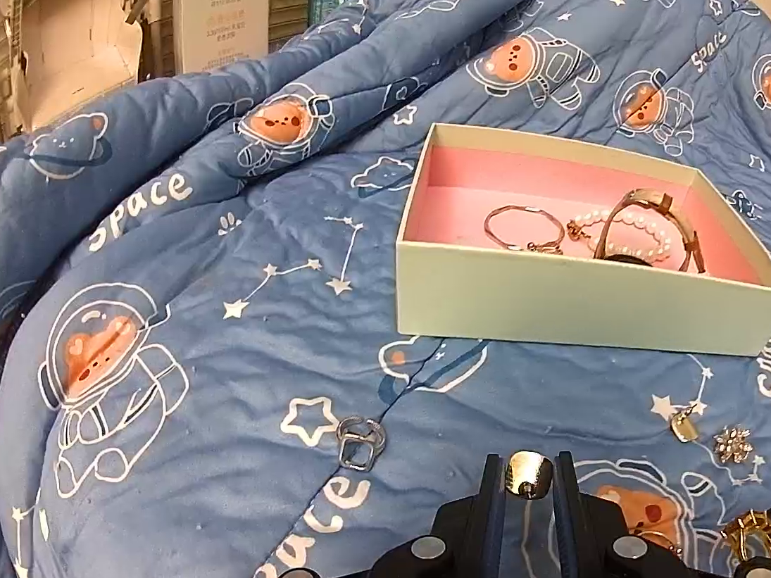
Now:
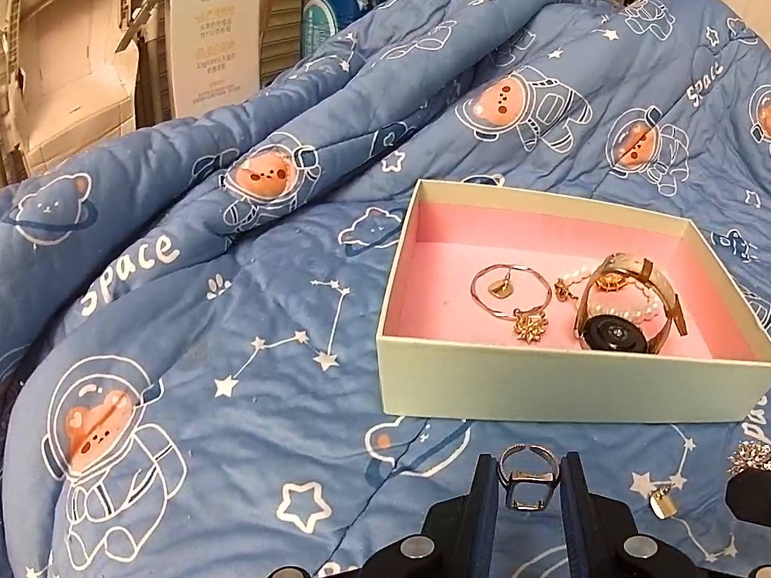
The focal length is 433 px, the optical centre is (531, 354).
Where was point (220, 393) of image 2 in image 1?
[229, 314]
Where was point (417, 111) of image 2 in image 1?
[429, 68]
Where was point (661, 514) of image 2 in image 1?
[683, 438]
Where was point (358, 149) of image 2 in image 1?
[371, 101]
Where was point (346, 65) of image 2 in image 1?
[358, 28]
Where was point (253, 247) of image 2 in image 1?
[266, 190]
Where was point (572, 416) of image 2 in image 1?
[590, 337]
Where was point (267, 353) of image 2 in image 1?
[279, 279]
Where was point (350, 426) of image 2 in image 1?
[363, 344]
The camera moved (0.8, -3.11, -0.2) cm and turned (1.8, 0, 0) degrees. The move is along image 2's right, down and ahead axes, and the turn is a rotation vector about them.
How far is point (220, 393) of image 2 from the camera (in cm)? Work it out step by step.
In image 1: (229, 314)
Lens distortion: too large to triangulate
Depth ≈ 16.2 cm
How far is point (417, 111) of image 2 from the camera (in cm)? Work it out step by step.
In image 1: (429, 68)
Lens distortion: too large to triangulate
Depth ≈ 30.9 cm
